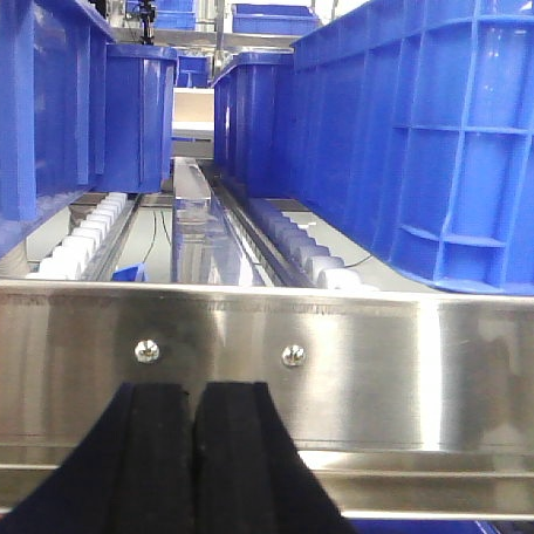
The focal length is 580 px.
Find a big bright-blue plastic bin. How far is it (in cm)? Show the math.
Position in the image: (254, 102)
Edges: (254, 53), (254, 197)
Apparent span = 197 - 53 = 144 px
Actual span ≈ 16.8 cm
Depth = focal length × actual span / apparent span = 580 × 16.8 / 144 = 67.7 cm
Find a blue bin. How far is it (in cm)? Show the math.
Position in the image: (139, 108)
Edges: (132, 192), (143, 46)
Apparent span = √((143 - 132)² + (192 - 46)²) = 146 px
Actual span ≈ 18.0 cm
Depth = focal length × actual span / apparent span = 580 × 18.0 / 146 = 71.5 cm
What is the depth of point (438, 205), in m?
0.29
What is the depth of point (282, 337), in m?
0.23
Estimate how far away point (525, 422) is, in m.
0.24
